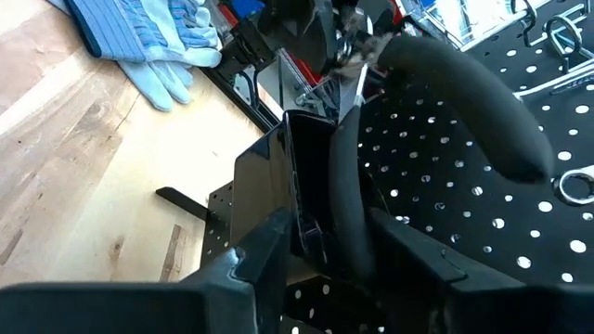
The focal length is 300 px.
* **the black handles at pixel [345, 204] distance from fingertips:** 19 millimetres
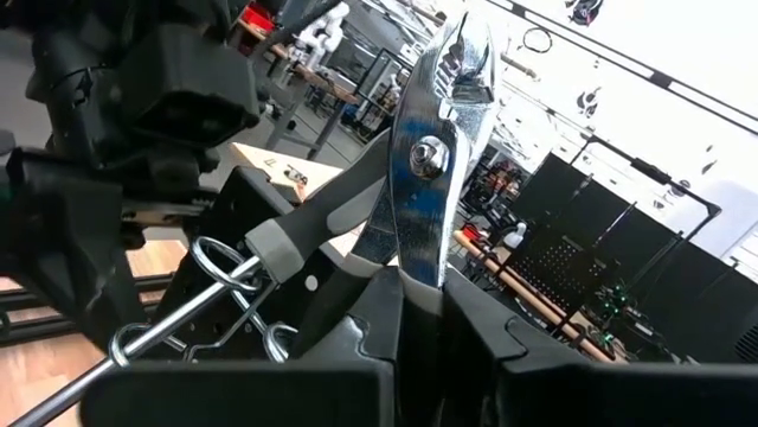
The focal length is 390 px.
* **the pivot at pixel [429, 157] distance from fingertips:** 36 millimetres
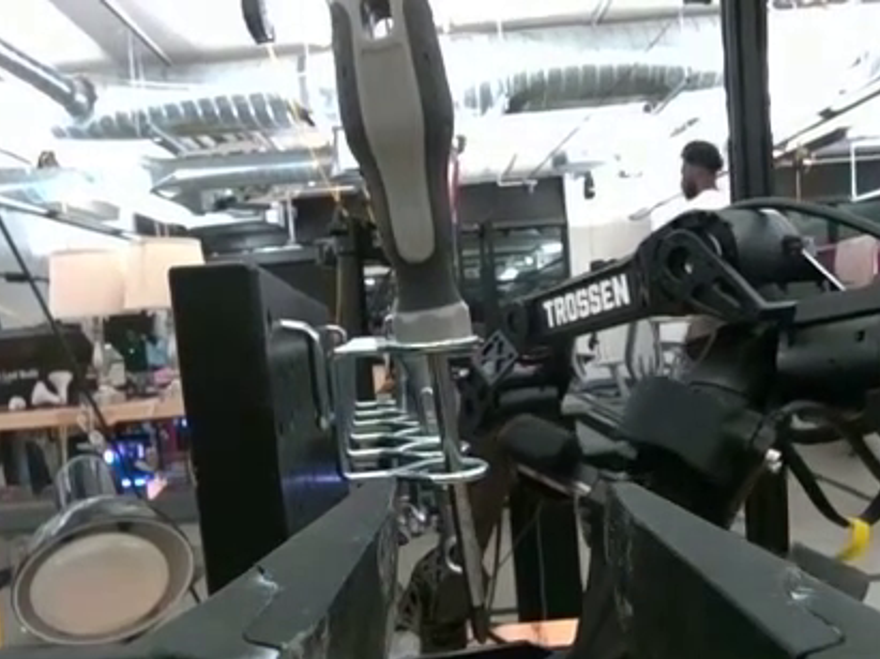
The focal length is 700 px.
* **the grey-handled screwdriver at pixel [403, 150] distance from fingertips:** 123 millimetres
